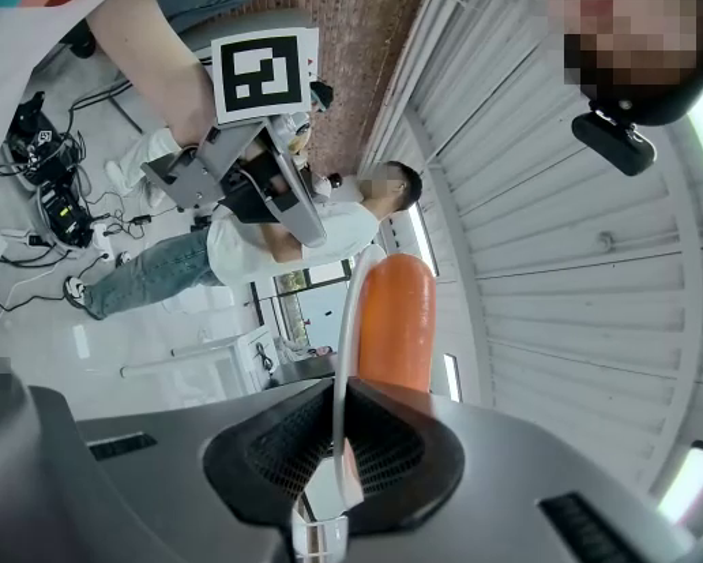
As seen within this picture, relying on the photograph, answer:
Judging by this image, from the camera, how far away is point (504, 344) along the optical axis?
1862mm

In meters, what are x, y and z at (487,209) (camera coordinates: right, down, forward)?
(1.312, -0.688, 1.740)

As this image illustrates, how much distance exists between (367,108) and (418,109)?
2.313ft

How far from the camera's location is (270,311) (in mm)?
3444

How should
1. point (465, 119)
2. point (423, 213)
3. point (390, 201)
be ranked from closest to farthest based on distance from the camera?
point (390, 201), point (465, 119), point (423, 213)

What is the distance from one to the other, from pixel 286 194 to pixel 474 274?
2.415 meters

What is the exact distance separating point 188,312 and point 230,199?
192.0cm

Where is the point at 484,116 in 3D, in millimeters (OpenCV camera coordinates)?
(1201, -1451, 1362)

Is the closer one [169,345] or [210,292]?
[169,345]

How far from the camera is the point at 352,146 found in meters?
3.124

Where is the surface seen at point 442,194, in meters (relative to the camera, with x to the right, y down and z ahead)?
(1.027, -0.975, 2.125)

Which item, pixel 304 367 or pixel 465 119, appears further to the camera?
pixel 465 119

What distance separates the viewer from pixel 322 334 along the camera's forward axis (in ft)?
11.294

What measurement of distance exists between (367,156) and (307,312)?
9.573ft

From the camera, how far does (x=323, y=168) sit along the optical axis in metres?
3.564

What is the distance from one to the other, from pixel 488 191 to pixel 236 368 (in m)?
2.337

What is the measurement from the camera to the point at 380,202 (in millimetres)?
792

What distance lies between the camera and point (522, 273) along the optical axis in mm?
1534

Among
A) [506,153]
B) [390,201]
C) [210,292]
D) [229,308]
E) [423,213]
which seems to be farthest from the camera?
[423,213]

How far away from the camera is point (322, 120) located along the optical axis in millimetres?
2375

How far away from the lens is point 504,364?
1878mm

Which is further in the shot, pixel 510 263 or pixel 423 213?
pixel 423 213

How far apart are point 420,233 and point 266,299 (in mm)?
2669
